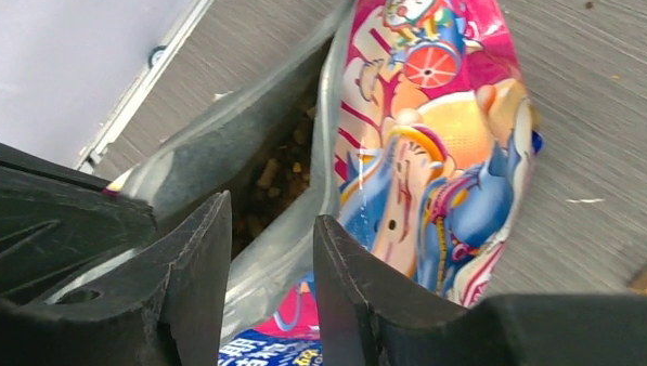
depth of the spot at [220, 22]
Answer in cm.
Approximately 52.5 cm

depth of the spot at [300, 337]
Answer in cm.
Approximately 22.8 cm

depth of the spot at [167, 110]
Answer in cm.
Approximately 53.2 cm

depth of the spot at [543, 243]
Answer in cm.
Approximately 40.0 cm

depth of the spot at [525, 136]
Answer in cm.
Approximately 28.9 cm

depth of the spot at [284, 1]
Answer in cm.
Approximately 50.2 cm

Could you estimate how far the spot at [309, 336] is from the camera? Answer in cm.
Approximately 23.1 cm

